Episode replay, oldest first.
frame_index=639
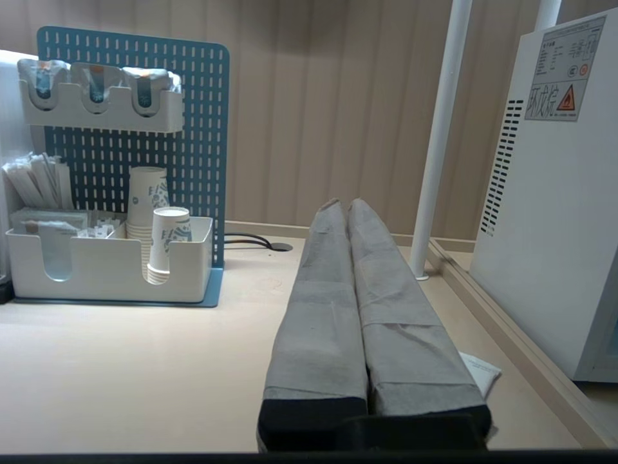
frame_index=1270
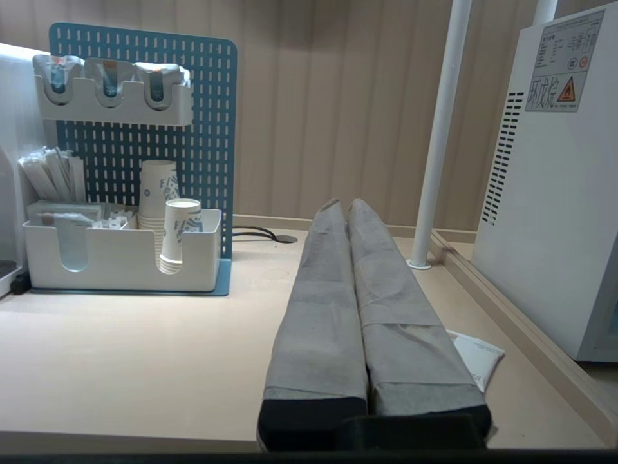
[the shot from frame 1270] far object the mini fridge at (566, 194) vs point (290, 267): Point (290, 267)
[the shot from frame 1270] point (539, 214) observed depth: 25.3 inches
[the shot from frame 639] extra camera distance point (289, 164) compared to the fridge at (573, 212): 17.7 inches
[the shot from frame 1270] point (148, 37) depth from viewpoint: 26.5 inches
